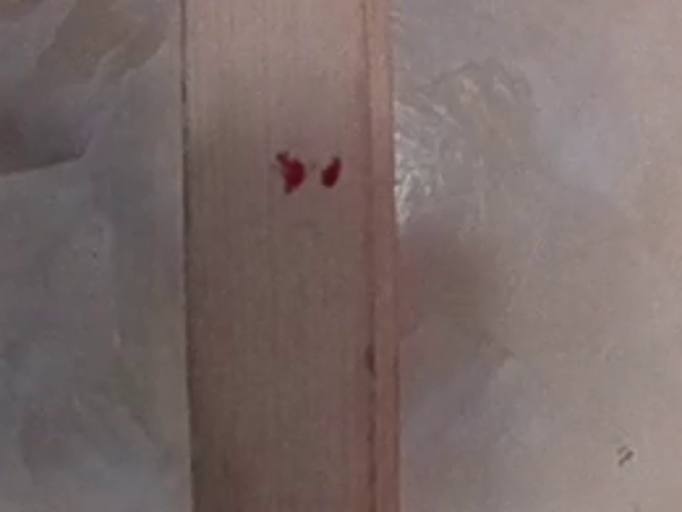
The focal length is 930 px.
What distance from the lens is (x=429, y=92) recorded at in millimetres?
140

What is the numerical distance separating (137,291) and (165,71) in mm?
35

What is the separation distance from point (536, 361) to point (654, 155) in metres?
0.037

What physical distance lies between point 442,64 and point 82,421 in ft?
0.260

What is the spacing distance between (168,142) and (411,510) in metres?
0.068

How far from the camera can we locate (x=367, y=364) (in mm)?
73

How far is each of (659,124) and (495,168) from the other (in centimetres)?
2.8

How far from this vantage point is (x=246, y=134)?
72mm

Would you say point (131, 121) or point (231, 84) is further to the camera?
point (131, 121)

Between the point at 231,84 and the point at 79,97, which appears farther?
the point at 79,97

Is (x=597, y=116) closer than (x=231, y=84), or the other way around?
(x=231, y=84)

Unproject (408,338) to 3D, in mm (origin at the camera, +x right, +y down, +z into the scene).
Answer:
(10, 12, 139)

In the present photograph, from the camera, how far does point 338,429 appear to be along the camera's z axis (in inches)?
2.84

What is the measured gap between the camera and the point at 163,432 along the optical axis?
0.459 feet

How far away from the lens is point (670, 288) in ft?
0.455

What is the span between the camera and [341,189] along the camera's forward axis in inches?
2.84

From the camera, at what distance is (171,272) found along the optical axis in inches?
5.52

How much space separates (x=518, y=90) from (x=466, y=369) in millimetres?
44

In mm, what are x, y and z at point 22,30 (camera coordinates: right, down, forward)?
(-51, -38, 142)

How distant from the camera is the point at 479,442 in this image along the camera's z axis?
13.9cm

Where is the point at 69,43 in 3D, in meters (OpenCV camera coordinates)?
(-0.043, -0.035, 0.141)
